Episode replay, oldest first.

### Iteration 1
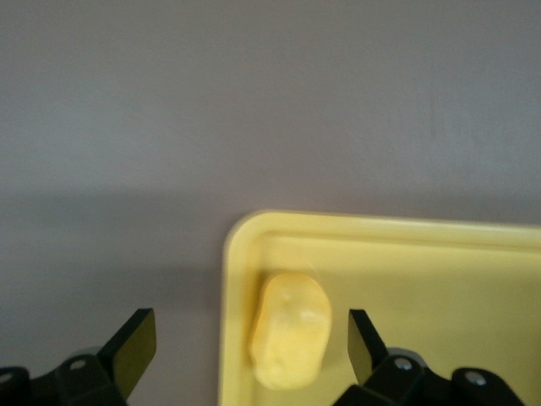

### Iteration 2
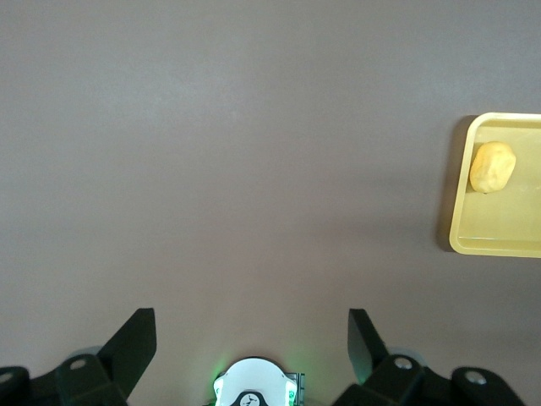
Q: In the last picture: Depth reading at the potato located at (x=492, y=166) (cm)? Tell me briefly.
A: About 57.1cm from the camera.
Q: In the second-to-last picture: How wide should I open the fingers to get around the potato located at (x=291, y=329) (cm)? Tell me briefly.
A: roughly 6.1cm
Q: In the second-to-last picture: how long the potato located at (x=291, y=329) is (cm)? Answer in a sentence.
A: I'd put the potato located at (x=291, y=329) at 9.7cm.
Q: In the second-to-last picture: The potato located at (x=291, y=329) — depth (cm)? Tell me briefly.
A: Approximately 25.5cm.
